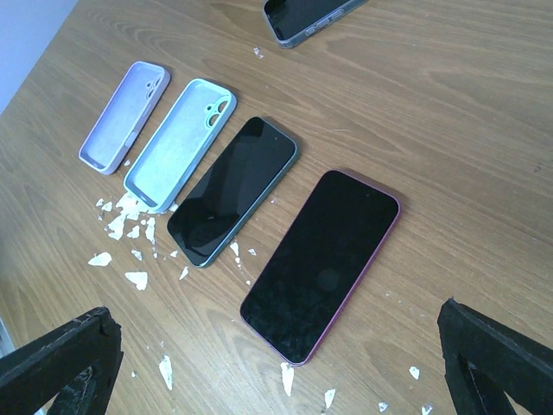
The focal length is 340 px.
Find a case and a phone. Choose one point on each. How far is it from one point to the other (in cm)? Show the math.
Case: pixel (131, 104), depth: about 43.3 cm
Phone: pixel (262, 153), depth: about 31.4 cm
Gap in the image plane: about 19.3 cm
Depth gap = 43.3 - 31.4 = 11.9 cm
Distance = sqrt(gap in the image plane^2 + depth gap^2) = sqrt(19.3^2 + 11.9^2) = 22.7 cm
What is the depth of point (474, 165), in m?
0.243
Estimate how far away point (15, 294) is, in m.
0.428
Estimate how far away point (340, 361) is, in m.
0.242
